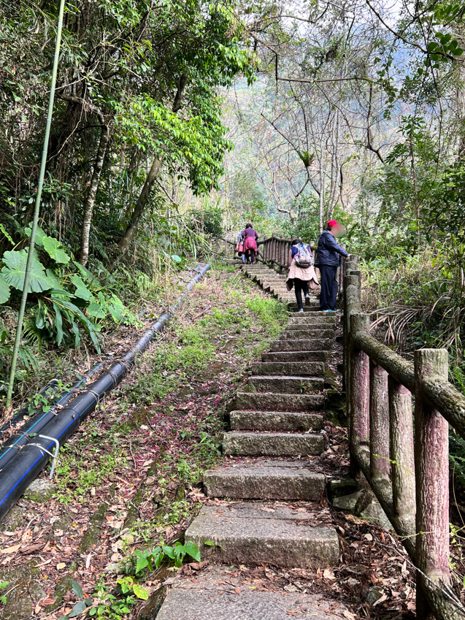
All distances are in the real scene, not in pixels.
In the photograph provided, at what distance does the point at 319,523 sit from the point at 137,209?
5714 millimetres

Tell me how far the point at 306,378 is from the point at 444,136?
18.7ft

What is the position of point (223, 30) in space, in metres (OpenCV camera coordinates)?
(-0.13, -3.96, 6.37)

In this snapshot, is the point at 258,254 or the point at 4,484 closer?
the point at 4,484

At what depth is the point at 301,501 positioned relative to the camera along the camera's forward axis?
119 inches

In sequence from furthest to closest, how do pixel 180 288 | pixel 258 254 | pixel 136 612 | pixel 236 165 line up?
pixel 236 165
pixel 258 254
pixel 180 288
pixel 136 612

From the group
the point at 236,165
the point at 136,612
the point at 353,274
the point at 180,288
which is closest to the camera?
the point at 136,612

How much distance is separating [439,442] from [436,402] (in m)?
0.20

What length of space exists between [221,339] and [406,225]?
3.88m

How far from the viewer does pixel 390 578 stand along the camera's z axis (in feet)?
7.19

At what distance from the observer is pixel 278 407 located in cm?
420

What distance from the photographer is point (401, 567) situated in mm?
2254

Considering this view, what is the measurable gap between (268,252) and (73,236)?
29.3ft

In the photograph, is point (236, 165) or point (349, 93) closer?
point (349, 93)

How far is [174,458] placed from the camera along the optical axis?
376 cm

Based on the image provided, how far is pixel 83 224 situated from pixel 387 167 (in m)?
5.69

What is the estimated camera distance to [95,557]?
2.83 meters

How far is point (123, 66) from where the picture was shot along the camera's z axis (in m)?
5.00

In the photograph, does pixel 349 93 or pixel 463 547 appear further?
pixel 349 93

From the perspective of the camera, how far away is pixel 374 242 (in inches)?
347

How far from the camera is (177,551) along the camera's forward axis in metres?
2.49

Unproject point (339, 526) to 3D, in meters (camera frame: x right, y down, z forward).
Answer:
(0.66, 1.34, 2.64)

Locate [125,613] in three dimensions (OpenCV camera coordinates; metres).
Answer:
(-0.57, 1.62, 2.28)
